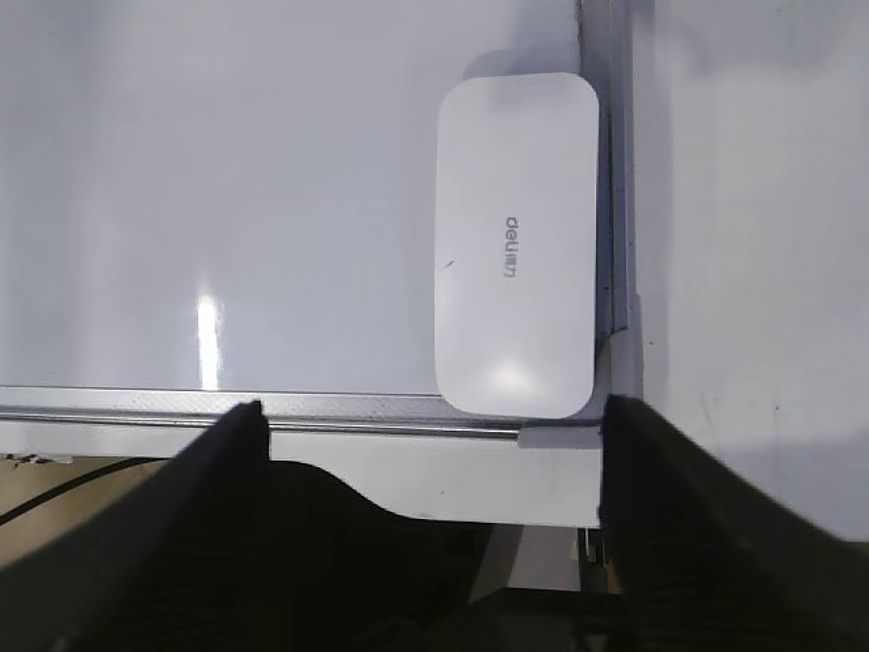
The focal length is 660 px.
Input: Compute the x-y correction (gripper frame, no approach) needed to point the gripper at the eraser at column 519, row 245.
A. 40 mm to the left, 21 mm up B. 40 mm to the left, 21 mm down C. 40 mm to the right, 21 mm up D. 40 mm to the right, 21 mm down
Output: D
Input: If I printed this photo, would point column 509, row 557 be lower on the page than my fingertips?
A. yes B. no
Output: A
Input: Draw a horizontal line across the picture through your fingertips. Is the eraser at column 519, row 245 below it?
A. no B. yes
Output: A
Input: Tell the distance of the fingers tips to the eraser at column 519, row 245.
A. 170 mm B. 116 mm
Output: A
